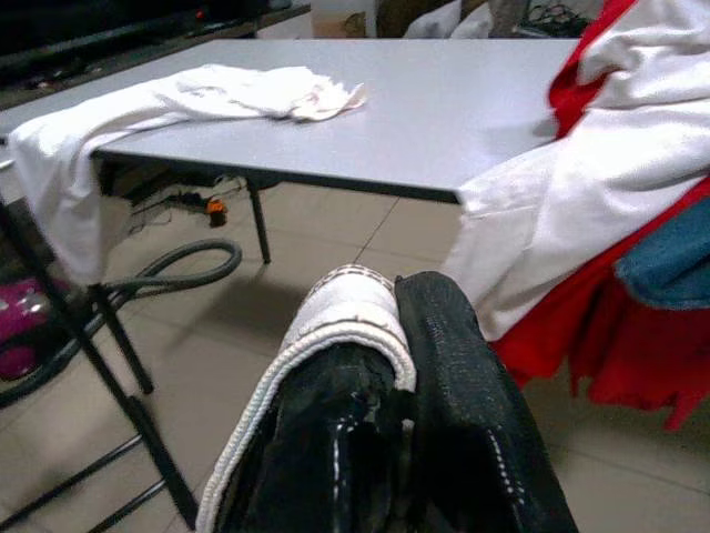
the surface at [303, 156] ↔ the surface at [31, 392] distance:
110 cm.
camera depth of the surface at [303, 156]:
49 cm.
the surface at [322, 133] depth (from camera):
55 cm.
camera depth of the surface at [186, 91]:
71 cm.
